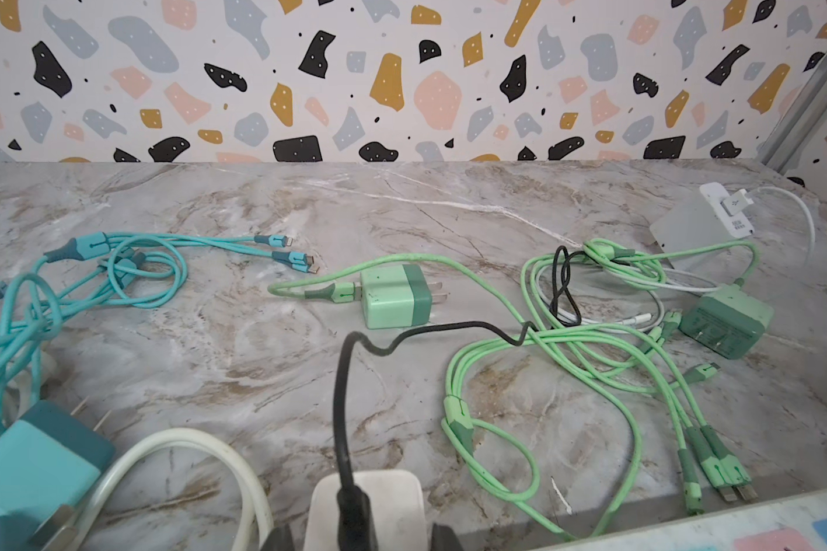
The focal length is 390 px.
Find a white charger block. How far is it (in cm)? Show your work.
Pixel: (707, 220)
Endpoints: (696, 194), (707, 245)
Span in the image = √((707 - 696)² + (245 - 194)²) = 52 px
Real span ≈ 4.1 cm
Depth = focal length × real span / span in the image = 390 × 4.1 / 52 = 30.7 cm
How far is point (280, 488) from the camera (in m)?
0.20
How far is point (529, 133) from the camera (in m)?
0.51
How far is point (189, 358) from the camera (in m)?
0.26
